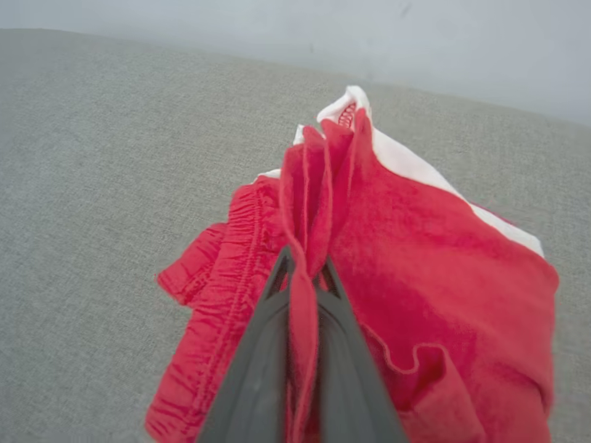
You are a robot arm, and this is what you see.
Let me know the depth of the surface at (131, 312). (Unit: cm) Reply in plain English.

From the viewpoint of this photo, the surface at (131, 312) is 16.0 cm away.

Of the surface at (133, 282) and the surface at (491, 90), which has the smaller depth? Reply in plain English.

When the surface at (133, 282) and the surface at (491, 90) are compared by distance to the camera, the closer is the surface at (133, 282).

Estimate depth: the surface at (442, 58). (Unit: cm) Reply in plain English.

In this image, the depth of the surface at (442, 58) is roughly 36.1 cm.

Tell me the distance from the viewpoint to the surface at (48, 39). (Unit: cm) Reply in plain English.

The surface at (48, 39) is at a depth of 35.4 cm.

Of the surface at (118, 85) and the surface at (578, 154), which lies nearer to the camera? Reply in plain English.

Between the surface at (118, 85) and the surface at (578, 154), the one that comes first in depth is the surface at (578, 154).

